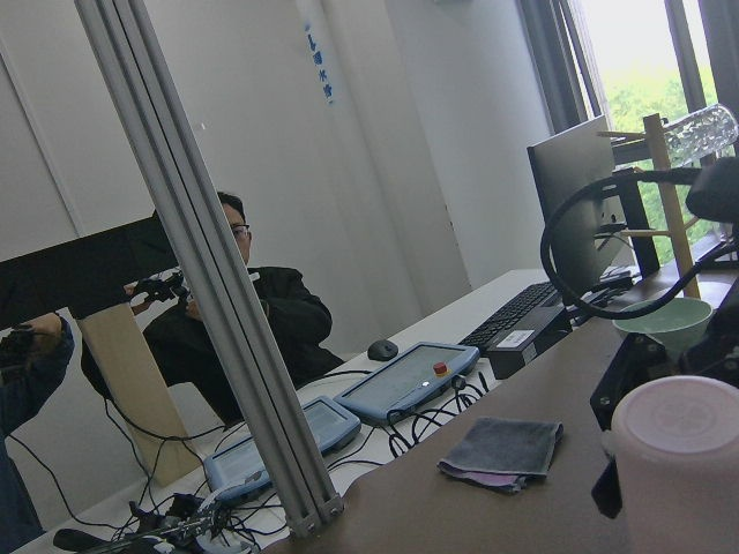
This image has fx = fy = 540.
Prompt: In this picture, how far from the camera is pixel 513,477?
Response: 61.6 centimeters

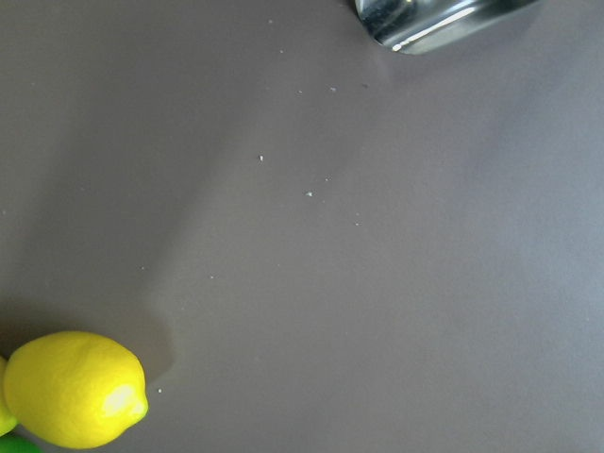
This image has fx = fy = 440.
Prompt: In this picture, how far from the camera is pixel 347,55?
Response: 27.3 centimeters

